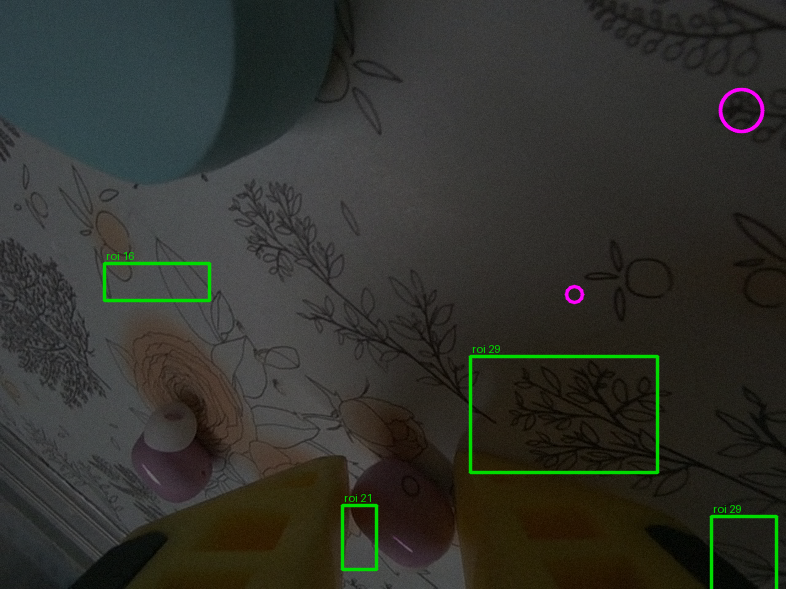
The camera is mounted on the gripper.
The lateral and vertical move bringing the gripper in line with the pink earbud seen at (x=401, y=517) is 0.0 cm left and 0.3 cm down.
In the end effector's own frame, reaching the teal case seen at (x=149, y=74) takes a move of 2.7 cm left, 7.2 cm up and 1.4 cm back.
